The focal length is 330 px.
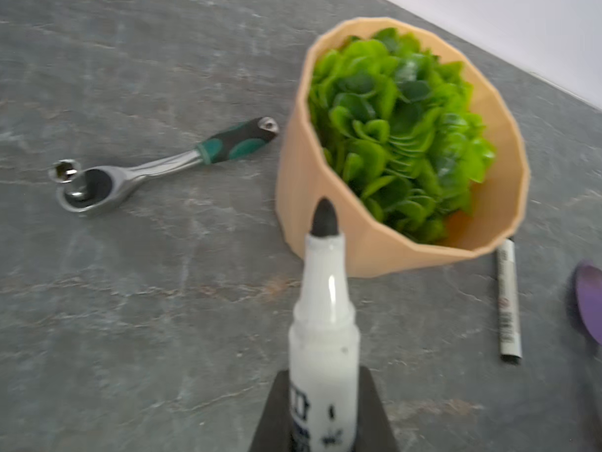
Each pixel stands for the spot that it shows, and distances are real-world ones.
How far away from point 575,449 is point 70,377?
0.373 meters

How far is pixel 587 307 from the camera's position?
0.312m

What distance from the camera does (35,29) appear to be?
0.254m

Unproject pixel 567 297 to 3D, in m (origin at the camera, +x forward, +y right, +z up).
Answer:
(0.328, 0.267, -0.066)

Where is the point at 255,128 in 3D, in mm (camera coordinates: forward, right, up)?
(261, -35, 72)

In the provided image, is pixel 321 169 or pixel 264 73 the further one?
pixel 264 73

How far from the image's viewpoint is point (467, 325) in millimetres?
284

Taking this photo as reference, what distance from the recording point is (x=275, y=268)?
250 millimetres

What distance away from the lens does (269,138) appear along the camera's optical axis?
0.880ft

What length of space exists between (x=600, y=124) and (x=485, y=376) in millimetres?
419

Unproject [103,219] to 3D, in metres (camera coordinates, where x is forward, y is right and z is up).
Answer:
(0.227, -0.130, 0.005)

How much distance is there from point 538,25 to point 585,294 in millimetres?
321

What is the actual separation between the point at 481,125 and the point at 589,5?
368 mm

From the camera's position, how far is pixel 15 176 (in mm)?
220

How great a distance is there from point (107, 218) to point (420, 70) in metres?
0.215

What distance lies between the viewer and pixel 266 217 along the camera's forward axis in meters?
0.261

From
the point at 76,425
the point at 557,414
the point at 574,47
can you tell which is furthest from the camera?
the point at 574,47

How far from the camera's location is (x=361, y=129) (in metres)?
0.162

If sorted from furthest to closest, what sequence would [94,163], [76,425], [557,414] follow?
[557,414] > [94,163] > [76,425]

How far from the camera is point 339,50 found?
0.589ft

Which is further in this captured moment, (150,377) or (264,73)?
(264,73)

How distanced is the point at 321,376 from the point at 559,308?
362mm

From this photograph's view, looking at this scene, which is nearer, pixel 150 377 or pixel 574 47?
pixel 150 377
